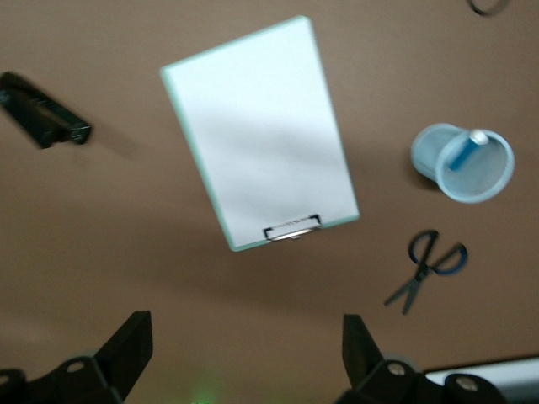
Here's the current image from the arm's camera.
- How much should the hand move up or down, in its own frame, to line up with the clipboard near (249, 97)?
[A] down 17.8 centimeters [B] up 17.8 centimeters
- B
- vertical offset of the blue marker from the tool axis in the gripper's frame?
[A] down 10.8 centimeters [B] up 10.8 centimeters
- B
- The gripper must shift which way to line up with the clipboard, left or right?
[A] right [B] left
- B
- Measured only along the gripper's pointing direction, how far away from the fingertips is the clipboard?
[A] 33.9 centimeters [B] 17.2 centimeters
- A
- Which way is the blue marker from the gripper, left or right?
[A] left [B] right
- B
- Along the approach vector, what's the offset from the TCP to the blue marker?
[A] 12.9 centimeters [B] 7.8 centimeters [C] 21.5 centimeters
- C
